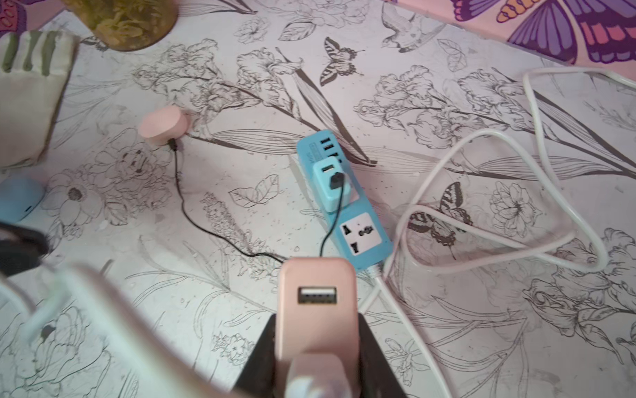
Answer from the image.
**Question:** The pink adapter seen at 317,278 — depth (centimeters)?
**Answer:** around 7.4 cm

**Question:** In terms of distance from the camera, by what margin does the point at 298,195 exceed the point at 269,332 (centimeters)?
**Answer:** around 21.3 cm

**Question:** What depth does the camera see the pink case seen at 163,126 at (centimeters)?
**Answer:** around 30.9 cm

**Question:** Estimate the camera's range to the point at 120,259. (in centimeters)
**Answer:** around 27.9 cm

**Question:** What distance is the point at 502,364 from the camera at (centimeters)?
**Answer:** around 23.2 cm

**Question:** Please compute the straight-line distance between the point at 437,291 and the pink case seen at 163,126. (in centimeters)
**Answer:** around 38.5 cm

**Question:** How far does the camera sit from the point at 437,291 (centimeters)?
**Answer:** around 25.5 cm

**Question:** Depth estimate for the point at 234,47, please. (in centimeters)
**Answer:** around 38.5 cm

